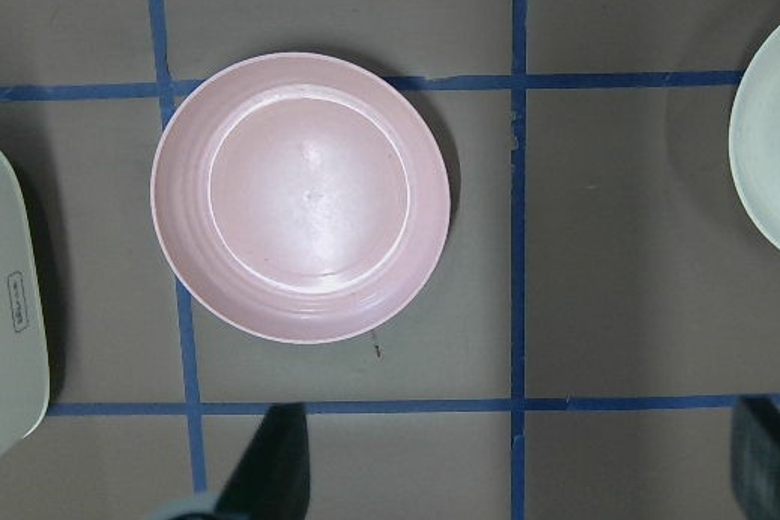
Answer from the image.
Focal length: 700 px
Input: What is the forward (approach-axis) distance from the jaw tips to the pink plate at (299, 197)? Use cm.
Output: roughly 33.5 cm
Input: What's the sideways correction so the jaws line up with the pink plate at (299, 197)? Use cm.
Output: left 12.7 cm
